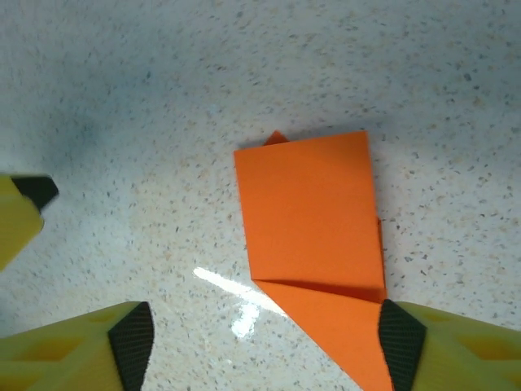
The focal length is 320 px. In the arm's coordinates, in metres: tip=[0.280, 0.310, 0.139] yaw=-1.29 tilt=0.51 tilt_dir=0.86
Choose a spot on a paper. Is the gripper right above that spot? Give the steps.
Paper: pixel (309, 215)
Going straight down, the gripper lands at: (320, 245)
Gap right in the picture ≈ -0.007 m
Gap up in the picture ≈ 0.020 m
Picture right, in the arm's axes = (cos(yaw), sin(yaw)) = (cos(-1.29), sin(-1.29)) = (0.277, -0.961)
Picture up, in the arm's axes = (-sin(yaw), cos(yaw)) = (0.961, 0.277)
Move = gap right × picture right + gap up × picture up = -0.007 × (0.277, -0.961) + 0.020 × (0.961, 0.277) = (0.017, 0.012) m
New position = tip + move = (0.280, 0.310) + (0.017, 0.012) = (0.297, 0.322) m
Length of the move = √(0.017² + 0.012²) = 0.021 m
Lined up (within 0.02 m)? 0.021 ≥ 0.02, so no
